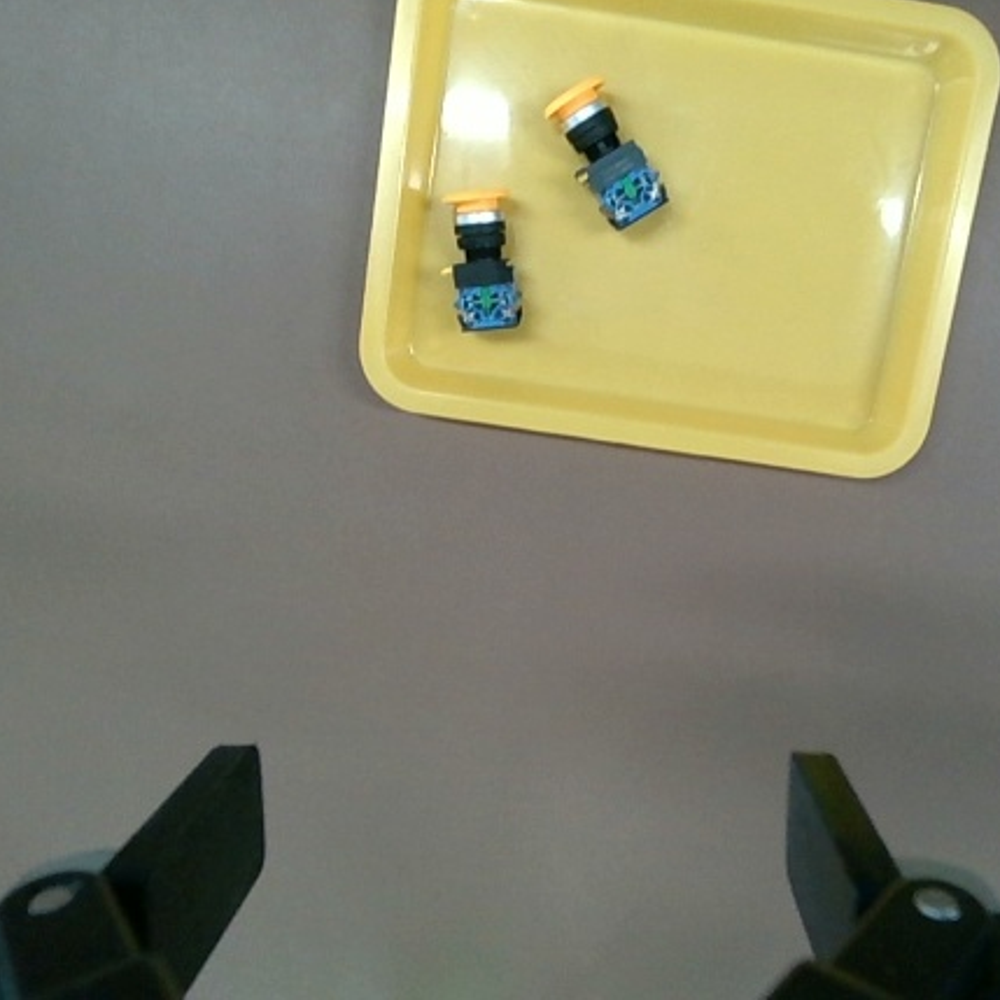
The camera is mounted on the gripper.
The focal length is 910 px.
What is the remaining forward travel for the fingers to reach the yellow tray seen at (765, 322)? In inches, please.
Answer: Roughly 15.4 in.
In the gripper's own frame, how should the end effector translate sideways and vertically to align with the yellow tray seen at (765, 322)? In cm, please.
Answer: Go 11.8 cm to the right and 8.8 cm up.
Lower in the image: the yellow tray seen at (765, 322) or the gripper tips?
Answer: In the image, the gripper tips appear lower than the yellow tray seen at (765, 322).
